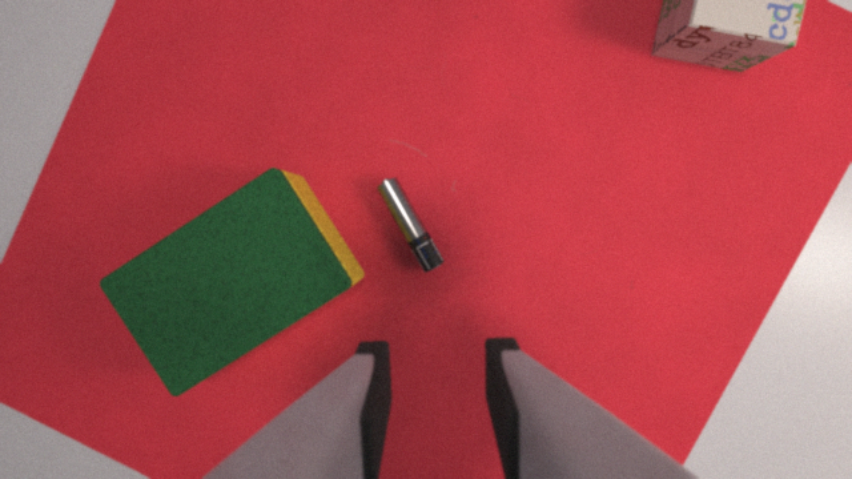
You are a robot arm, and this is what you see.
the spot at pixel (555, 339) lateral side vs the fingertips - Right
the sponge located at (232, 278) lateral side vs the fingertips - Left
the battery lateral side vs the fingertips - Left
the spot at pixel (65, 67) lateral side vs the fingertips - Left
